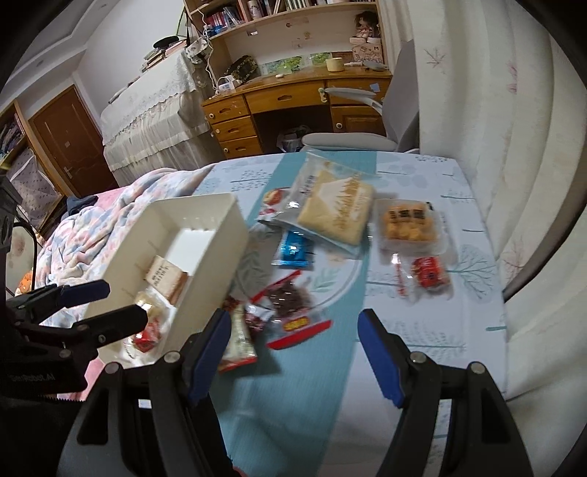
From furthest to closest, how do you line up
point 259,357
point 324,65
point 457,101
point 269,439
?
1. point 324,65
2. point 457,101
3. point 259,357
4. point 269,439

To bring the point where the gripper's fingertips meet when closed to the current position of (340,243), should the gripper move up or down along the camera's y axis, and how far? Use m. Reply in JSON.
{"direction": "up", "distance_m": 0.050}

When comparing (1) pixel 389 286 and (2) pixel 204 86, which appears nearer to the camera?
(1) pixel 389 286

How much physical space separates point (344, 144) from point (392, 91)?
46.0 centimetres

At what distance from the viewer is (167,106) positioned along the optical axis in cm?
116.6

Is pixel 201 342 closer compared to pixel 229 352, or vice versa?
pixel 201 342

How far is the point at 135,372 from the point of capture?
0.064m

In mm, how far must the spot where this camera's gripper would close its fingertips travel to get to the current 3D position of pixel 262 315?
158

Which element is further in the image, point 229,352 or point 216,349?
point 229,352

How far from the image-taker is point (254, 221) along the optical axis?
0.414 m

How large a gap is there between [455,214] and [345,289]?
0.248 metres

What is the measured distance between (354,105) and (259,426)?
131.2 centimetres

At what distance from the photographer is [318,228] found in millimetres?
312

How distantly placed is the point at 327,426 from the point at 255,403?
0.299 ft

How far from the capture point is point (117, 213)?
0.854 m

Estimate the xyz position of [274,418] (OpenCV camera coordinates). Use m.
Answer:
(-0.024, 0.195, 0.212)

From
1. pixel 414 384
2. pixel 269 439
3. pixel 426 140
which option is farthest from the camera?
pixel 426 140

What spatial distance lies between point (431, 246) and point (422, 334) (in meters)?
0.119

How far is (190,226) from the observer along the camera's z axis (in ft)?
1.438

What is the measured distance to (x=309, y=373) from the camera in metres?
0.239

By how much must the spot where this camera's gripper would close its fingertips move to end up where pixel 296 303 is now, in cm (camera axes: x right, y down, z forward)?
(0.1, 2.7, 15.2)

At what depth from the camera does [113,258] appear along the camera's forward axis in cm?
32.6

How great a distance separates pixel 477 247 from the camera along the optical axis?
27.5 cm

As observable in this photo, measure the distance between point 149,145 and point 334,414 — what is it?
79.92 inches

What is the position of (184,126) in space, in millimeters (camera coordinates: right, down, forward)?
(-757, -870, 1231)

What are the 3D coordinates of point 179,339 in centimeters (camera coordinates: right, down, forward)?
(-13.4, 10.1, 22.5)

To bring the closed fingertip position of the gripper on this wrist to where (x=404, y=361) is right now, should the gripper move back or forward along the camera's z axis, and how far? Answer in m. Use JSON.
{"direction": "back", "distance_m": 0.058}
